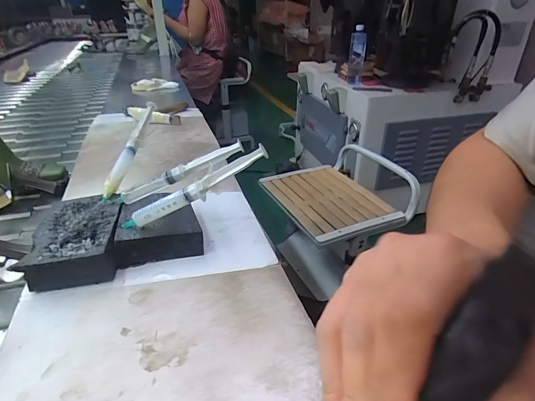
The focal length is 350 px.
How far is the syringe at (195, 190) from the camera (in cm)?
34.7
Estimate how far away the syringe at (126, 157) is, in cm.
46.3
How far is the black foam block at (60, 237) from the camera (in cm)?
37.6
